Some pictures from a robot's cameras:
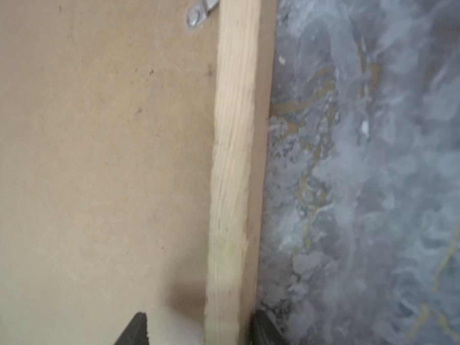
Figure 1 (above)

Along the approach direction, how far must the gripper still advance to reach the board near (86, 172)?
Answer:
approx. 2.3 inches
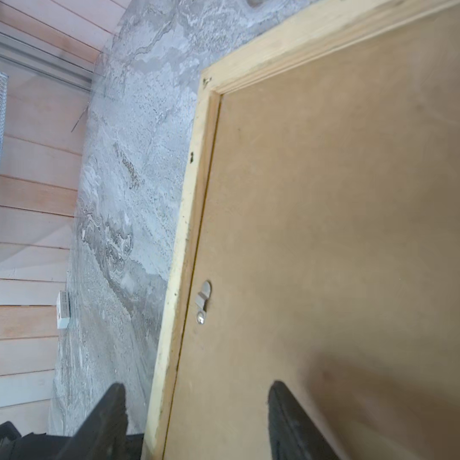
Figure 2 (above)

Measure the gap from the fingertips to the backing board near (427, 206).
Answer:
approx. 3.5 inches
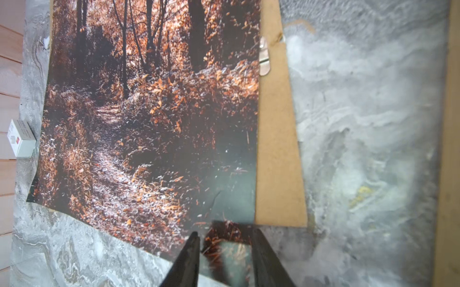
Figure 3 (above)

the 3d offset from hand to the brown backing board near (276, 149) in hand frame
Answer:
1.2 inches right, then 1.8 inches up, then 0.8 inches forward
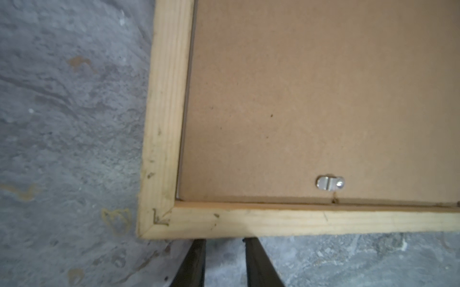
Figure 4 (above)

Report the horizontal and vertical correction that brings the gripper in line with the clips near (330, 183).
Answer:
2.8 inches right, then 0.8 inches up
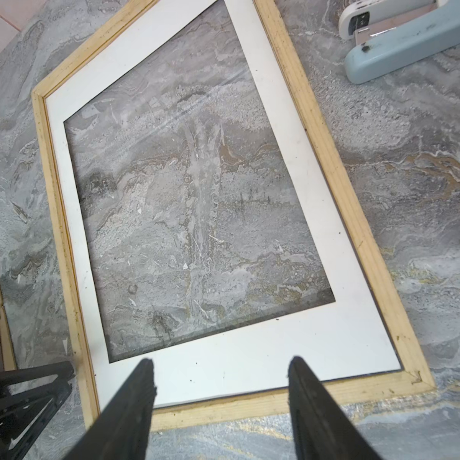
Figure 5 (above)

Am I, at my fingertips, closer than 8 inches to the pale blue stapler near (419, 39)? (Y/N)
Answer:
N
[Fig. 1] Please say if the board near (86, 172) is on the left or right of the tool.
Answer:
left
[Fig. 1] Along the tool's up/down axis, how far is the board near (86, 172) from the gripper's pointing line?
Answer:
1.6 inches up
